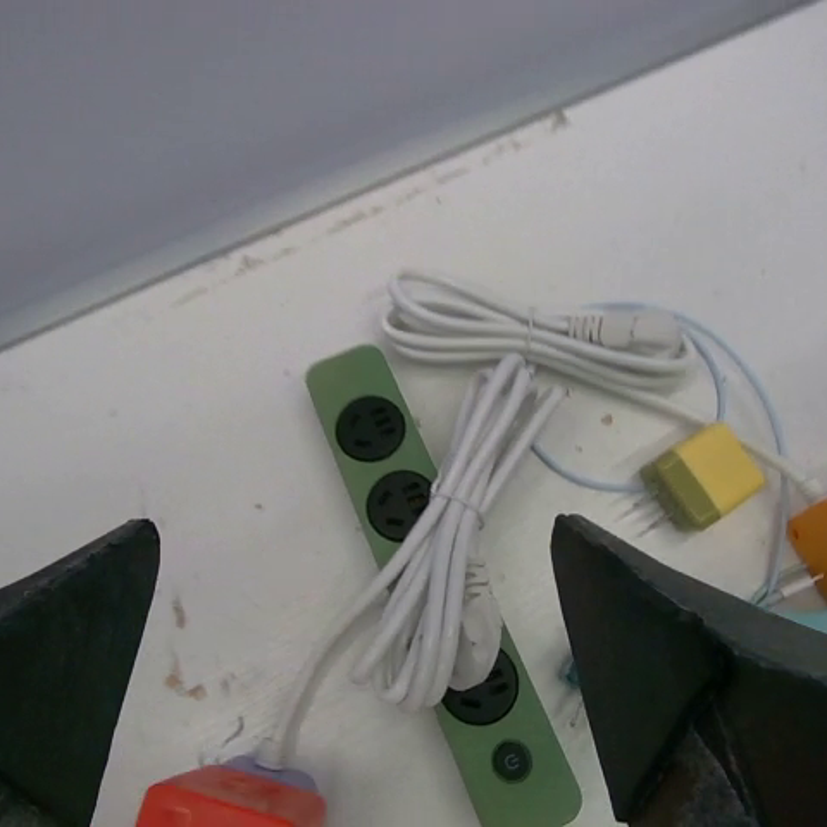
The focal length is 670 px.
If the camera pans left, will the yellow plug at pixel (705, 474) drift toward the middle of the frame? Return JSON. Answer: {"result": "no"}
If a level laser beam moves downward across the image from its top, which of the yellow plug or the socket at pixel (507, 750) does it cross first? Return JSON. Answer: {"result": "the yellow plug"}
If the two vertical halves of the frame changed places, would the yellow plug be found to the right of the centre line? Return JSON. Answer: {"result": "no"}
